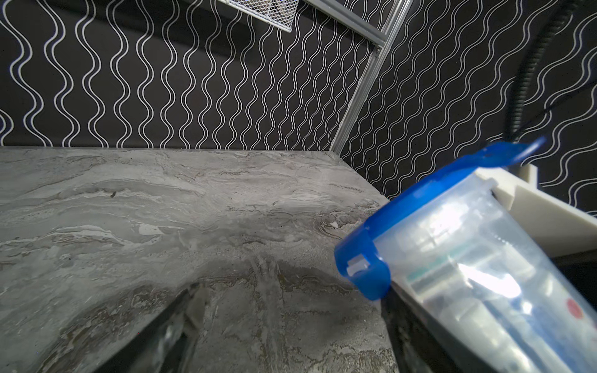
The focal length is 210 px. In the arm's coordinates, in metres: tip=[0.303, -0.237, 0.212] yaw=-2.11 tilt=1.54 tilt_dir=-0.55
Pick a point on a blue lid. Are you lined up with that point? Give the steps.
Blue lid: at (378, 284)
Going straight down, the gripper lands: below the picture
Gap right in the picture ≈ 0.028 m
Gap up in the picture ≈ -0.003 m
Picture right, in the arm's axes = (cos(yaw), sin(yaw)) = (cos(-2.11), sin(-2.11)) = (-0.513, -0.858)
Picture up, in the arm's axes = (-sin(yaw), cos(yaw)) = (0.858, -0.513)
Move = gap right × picture right + gap up × picture up = 0.028 × (-0.513, -0.858) + (-0.003) × (0.858, -0.513) = (-0.017, -0.022) m
Target = tip + move = (0.303, -0.237) + (-0.017, -0.022) = (0.286, -0.259) m
Distance to move = √((-0.017)² + (-0.022)²) = 0.028 m
Lined up (within 0.02 m)? 0.028 ≥ 0.02, so no
